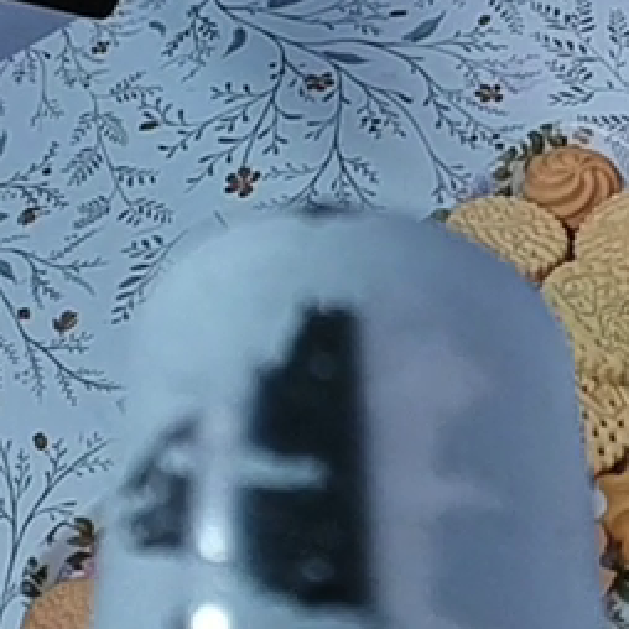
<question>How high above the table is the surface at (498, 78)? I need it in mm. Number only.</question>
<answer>0</answer>
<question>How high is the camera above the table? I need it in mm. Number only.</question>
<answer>260</answer>
